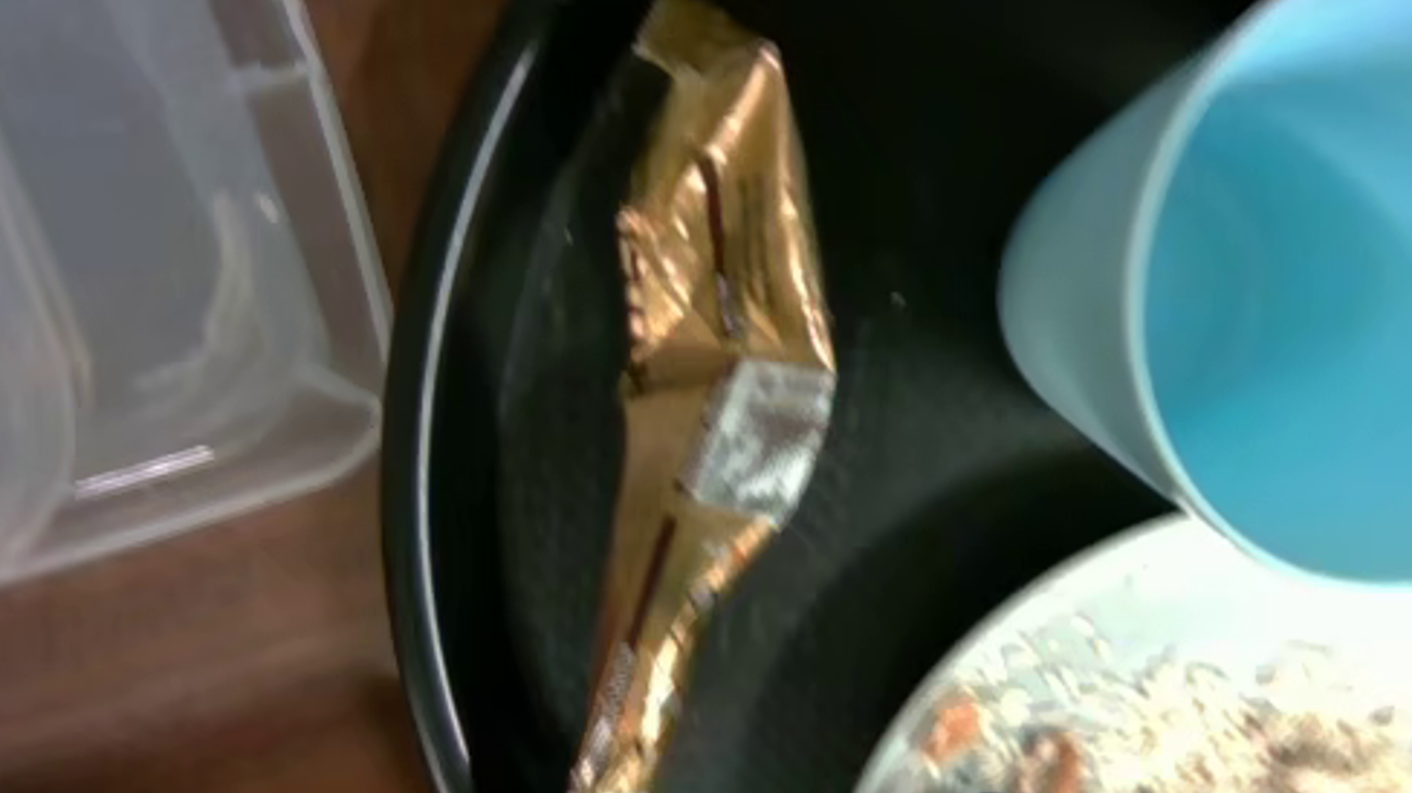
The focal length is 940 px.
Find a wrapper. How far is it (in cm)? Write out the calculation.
Location: (730, 377)
Endpoints: (626, 423), (819, 442)
Size in pixels = sqrt((819 - 626)^2 + (442 - 423)^2) = 194 px
True size: about 3.7 cm
Depth = focal length * true size / size in pixels = 940 * 3.7 / 194 = 17.9 cm
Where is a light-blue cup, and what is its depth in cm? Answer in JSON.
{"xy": [1372, 261], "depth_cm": 16.0}
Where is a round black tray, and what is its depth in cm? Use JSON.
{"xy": [953, 82], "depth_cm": 18.0}
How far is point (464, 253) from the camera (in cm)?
16.3
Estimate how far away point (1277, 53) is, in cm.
12.7
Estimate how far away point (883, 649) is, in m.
0.204
